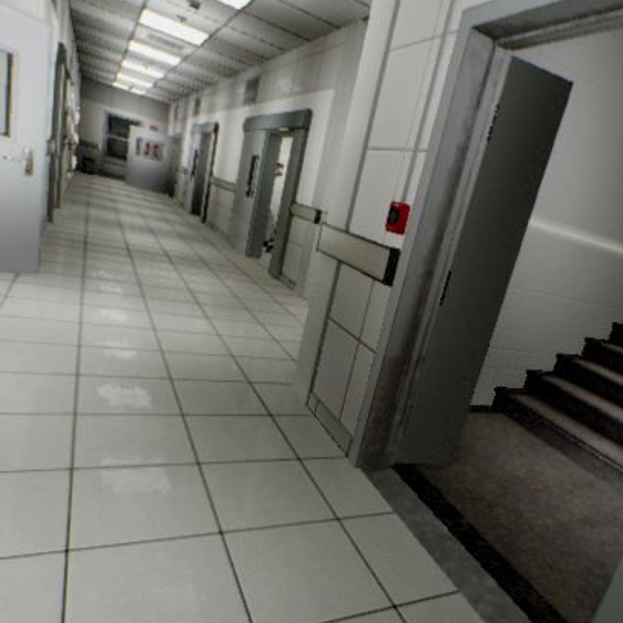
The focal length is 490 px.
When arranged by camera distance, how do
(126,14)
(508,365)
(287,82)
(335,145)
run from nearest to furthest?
(508,365)
(335,145)
(287,82)
(126,14)

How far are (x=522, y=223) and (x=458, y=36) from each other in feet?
2.90

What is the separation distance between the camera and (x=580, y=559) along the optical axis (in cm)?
205

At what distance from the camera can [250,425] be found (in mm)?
2791

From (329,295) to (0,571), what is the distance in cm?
202

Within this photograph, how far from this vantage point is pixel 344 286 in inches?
115

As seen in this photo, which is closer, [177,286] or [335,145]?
[177,286]

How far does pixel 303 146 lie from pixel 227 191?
432 centimetres

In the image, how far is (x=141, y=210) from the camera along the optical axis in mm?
12497

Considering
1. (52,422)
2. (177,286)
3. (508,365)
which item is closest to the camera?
(52,422)

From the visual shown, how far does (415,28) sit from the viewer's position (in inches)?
99.9

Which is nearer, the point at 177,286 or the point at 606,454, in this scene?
the point at 606,454

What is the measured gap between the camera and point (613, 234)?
3.87m

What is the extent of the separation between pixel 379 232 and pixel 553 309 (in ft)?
6.88

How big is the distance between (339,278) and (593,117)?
2.27m

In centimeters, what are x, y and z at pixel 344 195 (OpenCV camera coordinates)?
(22, -67, 300)

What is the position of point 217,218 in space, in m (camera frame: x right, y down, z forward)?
(-2.02, -2.03, 11.82)

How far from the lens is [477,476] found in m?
2.67

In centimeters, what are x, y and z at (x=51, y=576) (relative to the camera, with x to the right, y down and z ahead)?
(-79, 83, 157)

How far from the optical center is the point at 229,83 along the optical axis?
11928 mm

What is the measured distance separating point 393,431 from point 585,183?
2.56 meters

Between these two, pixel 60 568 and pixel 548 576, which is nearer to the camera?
pixel 60 568

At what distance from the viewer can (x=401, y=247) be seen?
2.41 metres
